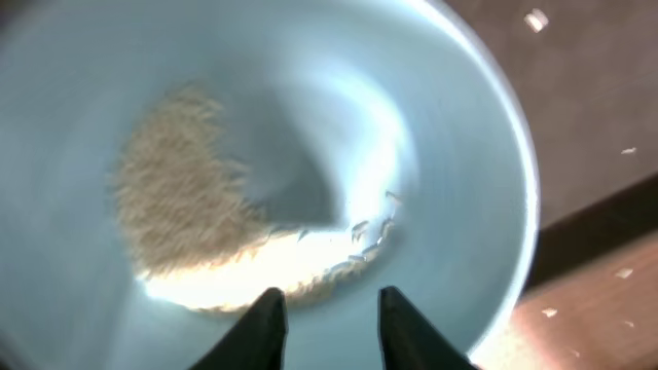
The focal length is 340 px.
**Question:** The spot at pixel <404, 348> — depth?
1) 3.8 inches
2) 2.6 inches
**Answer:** 2

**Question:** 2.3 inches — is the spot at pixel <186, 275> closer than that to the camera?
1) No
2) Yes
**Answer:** 1

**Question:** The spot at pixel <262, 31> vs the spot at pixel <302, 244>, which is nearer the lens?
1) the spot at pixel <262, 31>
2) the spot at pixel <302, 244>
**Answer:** 1

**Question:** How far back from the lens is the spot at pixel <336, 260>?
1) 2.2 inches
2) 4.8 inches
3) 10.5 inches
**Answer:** 2

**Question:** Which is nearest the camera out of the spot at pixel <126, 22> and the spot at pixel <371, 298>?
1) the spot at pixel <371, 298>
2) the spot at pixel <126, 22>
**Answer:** 2

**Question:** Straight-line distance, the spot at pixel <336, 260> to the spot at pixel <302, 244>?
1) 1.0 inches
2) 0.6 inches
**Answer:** 2

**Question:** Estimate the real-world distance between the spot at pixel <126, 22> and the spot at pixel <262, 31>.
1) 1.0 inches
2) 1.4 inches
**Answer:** 2

